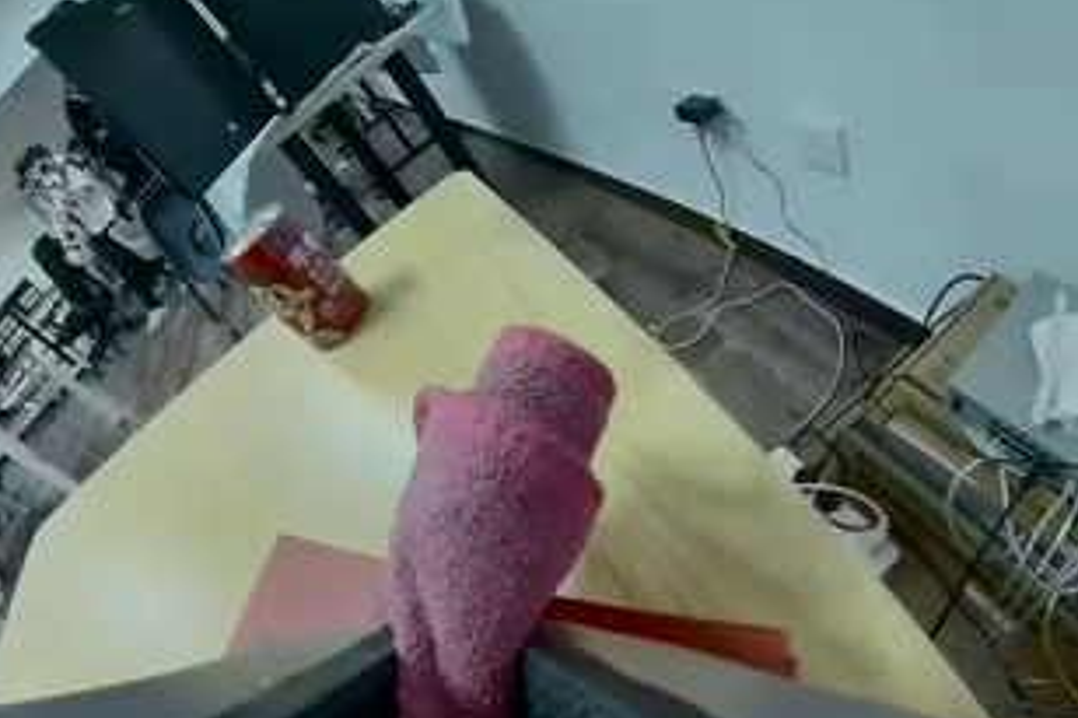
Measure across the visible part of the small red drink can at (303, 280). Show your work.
Actual size ≈ 8.9 cm
Endpoints: (245, 226), (353, 327)
Size in pixels = √((353 - 245)² + (327 - 226)²) = 148 px
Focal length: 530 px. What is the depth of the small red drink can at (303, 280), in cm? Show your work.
Depth = focal length · actual size / size in pixels = 530 · 8.9 / 148 = 31.9 cm
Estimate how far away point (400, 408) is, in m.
0.26
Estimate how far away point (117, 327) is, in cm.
388.5
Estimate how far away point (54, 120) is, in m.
3.44
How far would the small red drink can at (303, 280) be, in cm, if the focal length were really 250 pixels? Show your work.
Depth = focal length · actual size / size in pixels = 250 · 8.9 / 148 = 15.0 cm
